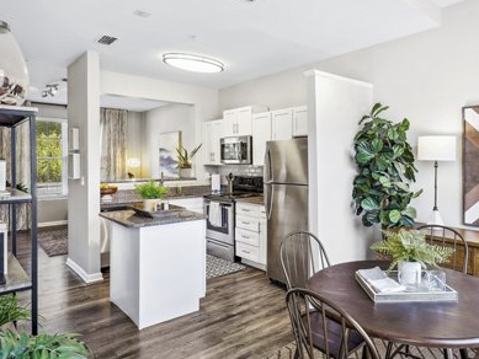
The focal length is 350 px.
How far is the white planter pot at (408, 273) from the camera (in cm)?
181.2
